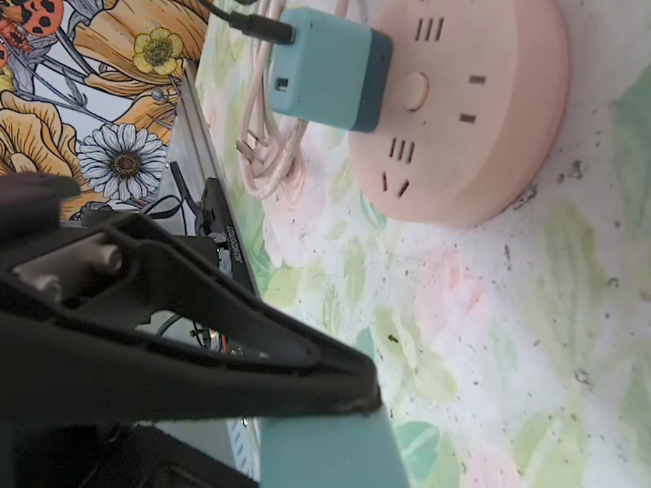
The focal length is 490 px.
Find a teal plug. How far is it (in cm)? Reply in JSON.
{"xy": [330, 66], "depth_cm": 20.2}
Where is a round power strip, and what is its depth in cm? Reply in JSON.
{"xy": [451, 156], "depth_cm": 18.2}
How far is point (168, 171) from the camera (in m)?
0.702
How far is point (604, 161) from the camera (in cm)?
16.2
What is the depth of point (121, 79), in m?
0.614
